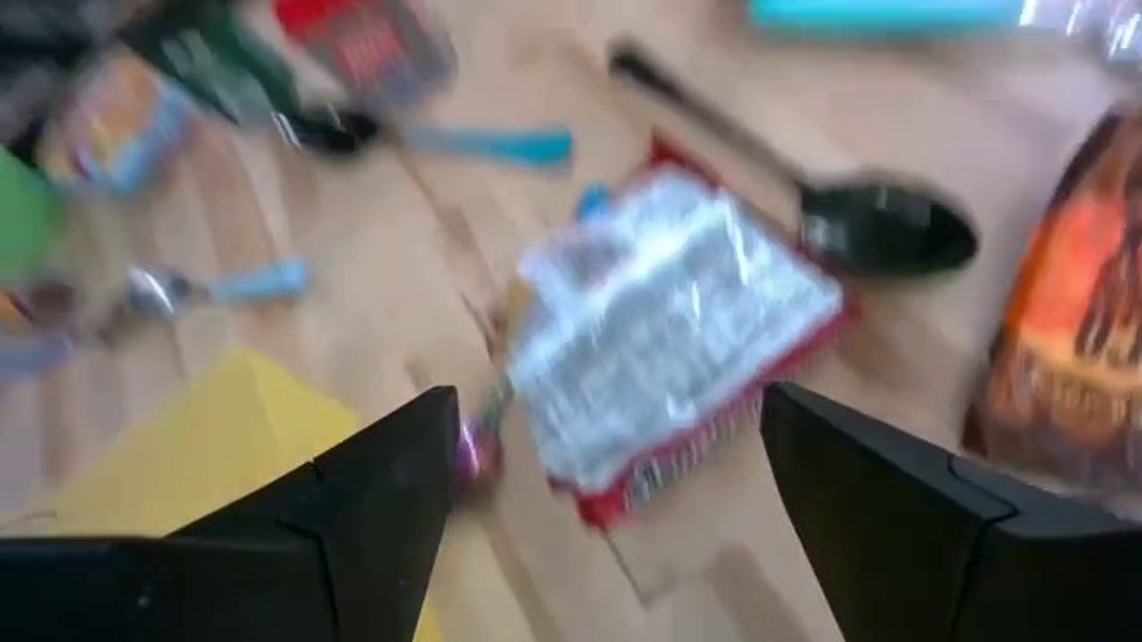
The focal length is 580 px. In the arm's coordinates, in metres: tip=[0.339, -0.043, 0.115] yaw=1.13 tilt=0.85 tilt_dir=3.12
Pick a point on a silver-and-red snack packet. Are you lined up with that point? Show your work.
Silver-and-red snack packet: at (678, 330)
Spot straight below the gripper: (739, 487)
Gap right in the picture ≈ -0.003 m
Gap up in the picture ≈ 0.039 m
Picture right, in the arm's axes = (cos(yaw), sin(yaw)) = (cos(1.13), sin(1.13)) = (0.427, 0.904)
Picture up, in the arm's axes = (-sin(yaw), cos(yaw)) = (-0.904, 0.427)
Move = gap right × picture right + gap up × picture up = -0.003 × (0.427, 0.904) + 0.039 × (-0.904, 0.427) = (-0.037, 0.014) m
New position = tip + move = (0.339, -0.043) + (-0.037, 0.014) = (0.302, -0.029) m
Distance to move = √((-0.037)² + 0.014²) = 0.040 m
Lined up (within 0.02 m)? 0.040 ≥ 0.02, so no
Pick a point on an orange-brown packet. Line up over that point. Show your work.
Orange-brown packet: at (1071, 321)
Spot straight below the gripper: (739, 487)
Gap right in the picture ≈ 0.109 m
Gap up in the picture ≈ 0.045 m
Picture right, in the arm's axes = (cos(yaw), sin(yaw)) = (cos(1.13), sin(1.13)) = (0.427, 0.904)
Picture up, in the arm's axes = (-sin(yaw), cos(yaw)) = (-0.904, 0.427)
Move = gap right × picture right + gap up × picture up = 0.109 × (0.427, 0.904) + 0.045 × (-0.904, 0.427) = (0.006, 0.118) m
New position = tip + move = (0.339, -0.043) + (0.006, 0.118) = (0.345, 0.075) m
Distance to move = √(0.006² + 0.118²) = 0.118 m
Lined up before moving (within 0.02 m)? 0.118 ≥ 0.02, so no
